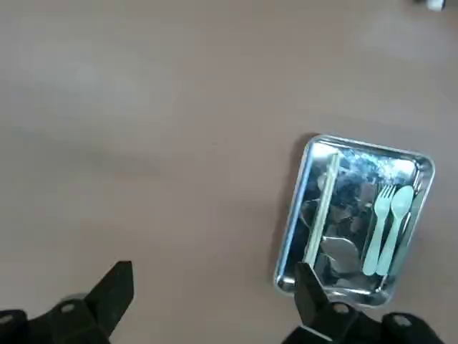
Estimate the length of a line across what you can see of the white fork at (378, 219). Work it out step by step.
True span ≈ 15.8 cm
Edges: (366, 275), (387, 185)
Apparent span = √((387 − 366)² + (275 − 185)²) = 92 px
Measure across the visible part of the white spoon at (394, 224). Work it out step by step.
True span ≈ 15.7 cm
Edges: (378, 273), (407, 186)
Apparent span = √((407 − 378)² + (273 − 186)²) = 92 px
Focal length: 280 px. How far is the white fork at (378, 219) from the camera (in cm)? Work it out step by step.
Depth = focal length × true span / apparent span = 280 × 15.8 / 92 = 48.1 cm
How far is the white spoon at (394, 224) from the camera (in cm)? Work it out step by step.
Depth = focal length × true span / apparent span = 280 × 15.7 / 92 = 47.8 cm
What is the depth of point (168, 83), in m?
0.418
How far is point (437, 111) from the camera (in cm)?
43.1
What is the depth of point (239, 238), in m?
0.466
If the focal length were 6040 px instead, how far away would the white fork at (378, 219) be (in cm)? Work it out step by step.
Depth = focal length × true span / apparent span = 6040 × 15.8 / 92 = 1037.3 cm
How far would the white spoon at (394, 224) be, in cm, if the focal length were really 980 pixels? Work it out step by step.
Depth = focal length × true span / apparent span = 980 × 15.7 / 92 = 167.2 cm
